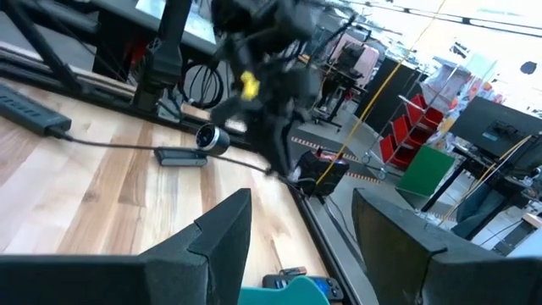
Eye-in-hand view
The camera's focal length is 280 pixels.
(1) Distance, the surface at column 282, row 141 to the surface at column 426, row 79?
Solution: roughly 169.3 inches
(2) I need to know which of the surface at column 282, row 141 and the surface at column 72, row 60 is farther from the camera.
Solution: the surface at column 72, row 60
(3) From where this photo was taken, how far away is the surface at column 468, row 88?
Solution: roughly 143.0 inches
(4) Which is farther from the spot the photo was taken from, the surface at column 294, row 265 or the surface at column 426, row 79?
Solution: the surface at column 426, row 79
(5) Is the surface at column 96, row 156 less than 10 inches out from the lens?
Solution: no
(6) How far from the camera would you say the surface at column 460, row 22 is?
Solution: roughly 160.9 inches
(7) dist the surface at column 96, row 156 to the surface at column 294, row 265?
Solution: roughly 15.3 inches
(8) Roughly how far is the surface at column 468, row 88 from the surface at column 460, row 22 in the actual scene?
Solution: roughly 47.9 inches
